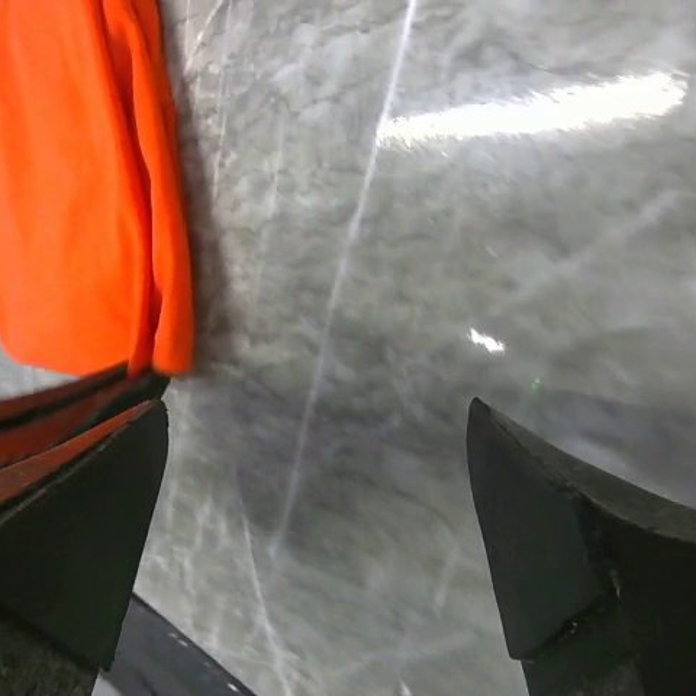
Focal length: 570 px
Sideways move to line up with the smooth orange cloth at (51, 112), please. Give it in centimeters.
13.0 cm to the left

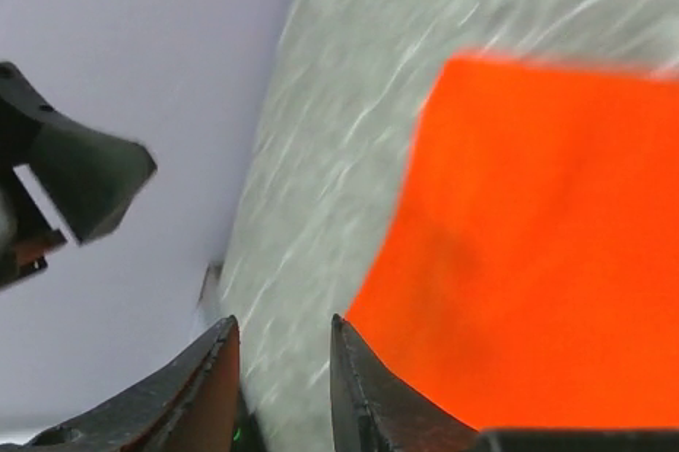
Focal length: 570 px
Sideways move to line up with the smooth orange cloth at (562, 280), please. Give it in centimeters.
11.9 cm to the right

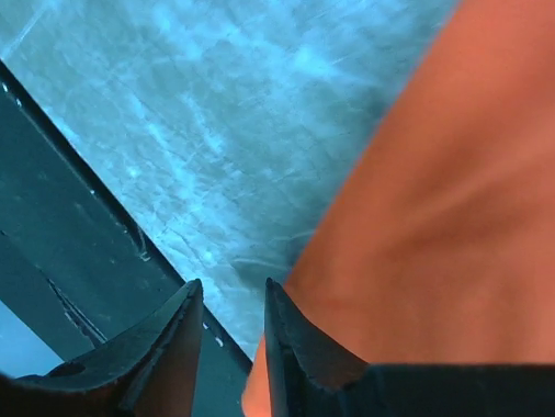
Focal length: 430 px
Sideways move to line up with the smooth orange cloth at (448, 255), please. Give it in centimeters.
6.5 cm to the right

